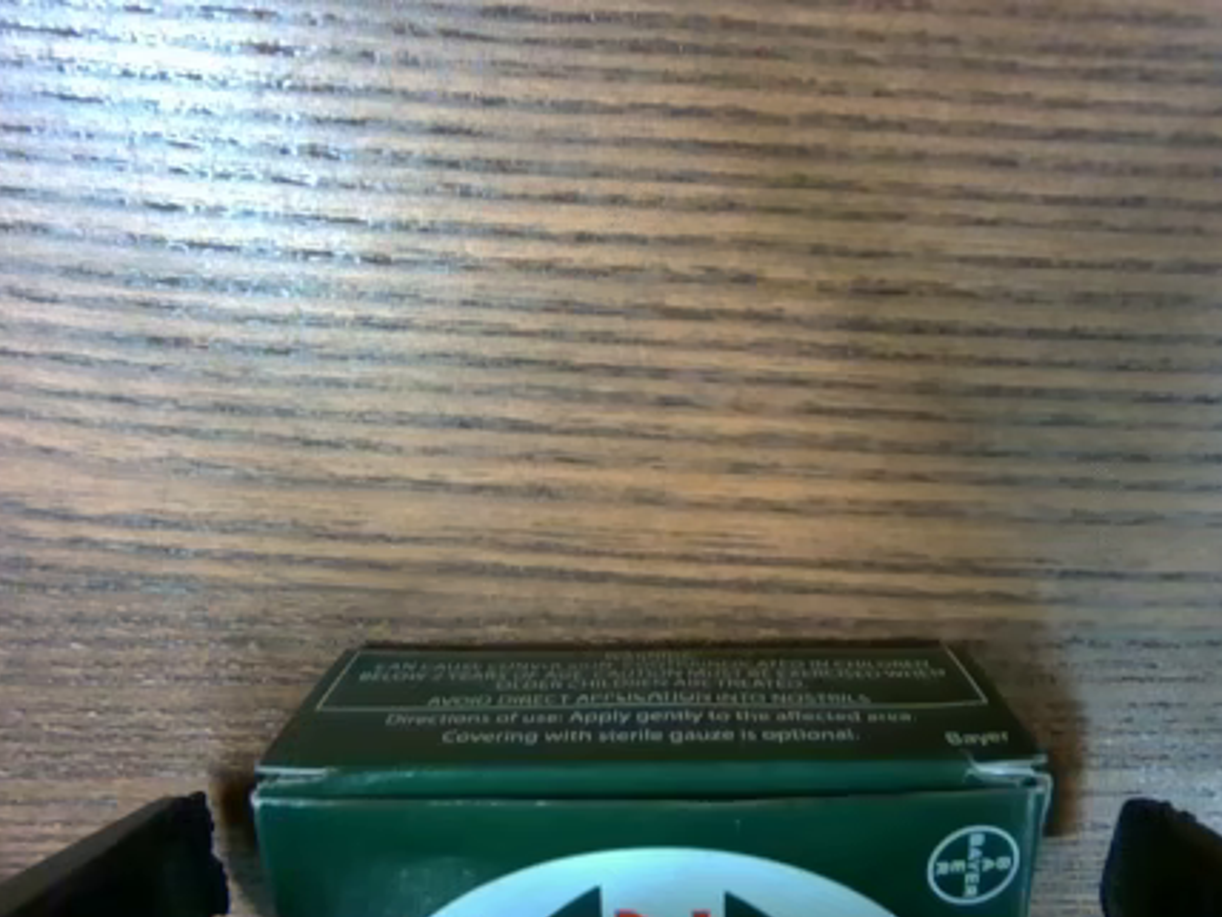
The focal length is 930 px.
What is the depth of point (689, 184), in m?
0.08
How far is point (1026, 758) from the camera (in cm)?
7.3
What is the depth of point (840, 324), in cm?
8.7
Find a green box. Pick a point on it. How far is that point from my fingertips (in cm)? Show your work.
Where the fingertips would meet: pixel (658, 844), depth ≈ 9.5 cm
Green box: pixel (686, 838), depth ≈ 7.3 cm
Forward = object depth - fingertip depth = 7.3 - 9.5 = -2.2 cm
Right of the fingertips ≈ 0.2 cm
Down from the fingertips ≈ -0.8 cm
Distance = sqrt(forward^2 + right^2 + down^2) = sqrt((-2.2)^2 + 0.2^2 + (-0.8)^2) = 2.3 cm
